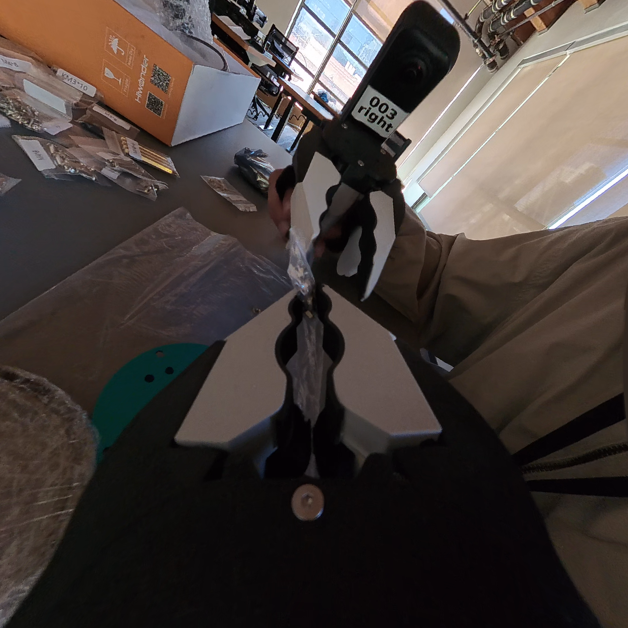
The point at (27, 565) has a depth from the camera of 8.1 cm.
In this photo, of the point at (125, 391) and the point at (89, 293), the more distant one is the point at (89, 293).
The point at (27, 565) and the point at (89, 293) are 12.1 cm apart.
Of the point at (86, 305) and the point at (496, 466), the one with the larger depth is the point at (86, 305).
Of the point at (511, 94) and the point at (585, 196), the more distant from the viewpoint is the point at (511, 94).
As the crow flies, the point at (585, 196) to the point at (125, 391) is 310.1 cm.
